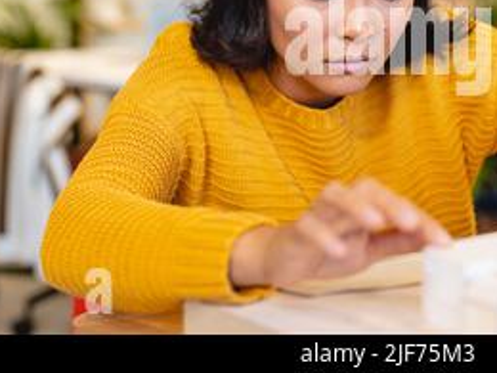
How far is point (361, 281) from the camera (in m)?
0.866
